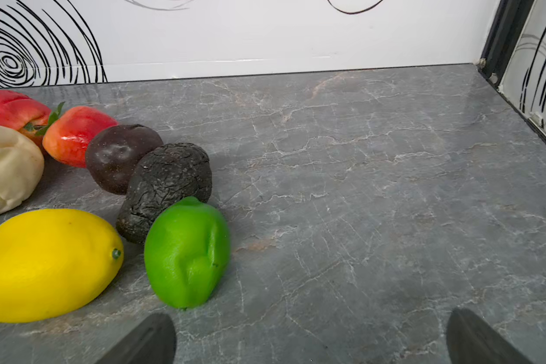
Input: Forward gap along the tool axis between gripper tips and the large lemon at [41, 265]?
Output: ~6.4 cm
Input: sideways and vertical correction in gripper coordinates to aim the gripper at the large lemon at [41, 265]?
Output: left by 15.9 cm; down by 4.2 cm
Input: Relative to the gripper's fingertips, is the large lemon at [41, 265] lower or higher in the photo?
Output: higher
